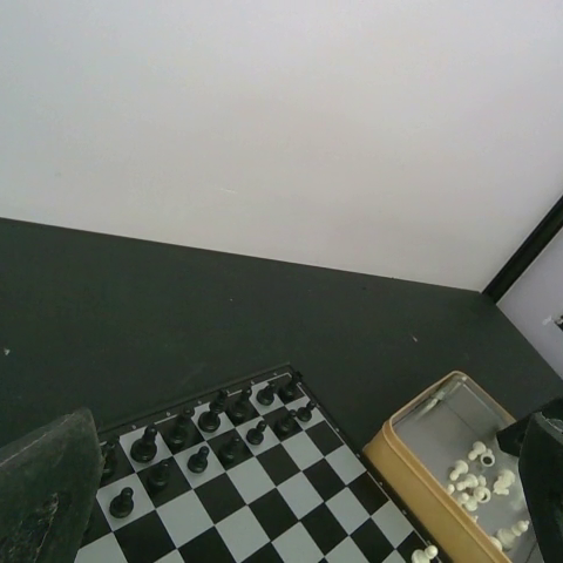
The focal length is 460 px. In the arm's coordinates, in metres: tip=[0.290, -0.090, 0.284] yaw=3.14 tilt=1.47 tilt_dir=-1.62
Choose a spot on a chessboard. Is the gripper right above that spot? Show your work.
Chessboard: at (238, 474)
Where the gripper would land: below the image
Offset right in the image ~ 0.049 m
Offset up in the image ~ 0.172 m
Image right, in the arm's axes = (cos(yaw), sin(yaw)) = (cos(3.14), sin(3.14)) = (-1.000, 0.002)
Image up, in the arm's axes = (-sin(yaw), cos(yaw)) = (-0.002, -1.000)
Move = offset right * image right + offset up * image up = 0.049 * (-1.000, 0.002) + 0.172 * (-0.002, -1.000) = (-0.049, -0.172) m
New position = tip + move = (0.290, -0.090) + (-0.049, -0.172) = (0.241, -0.262) m
Length of the move = sqrt((-0.049)**2 + (-0.172)**2) = 0.179 m
Lined up (within 0.02 m)? 0.179 >= 0.02, so no
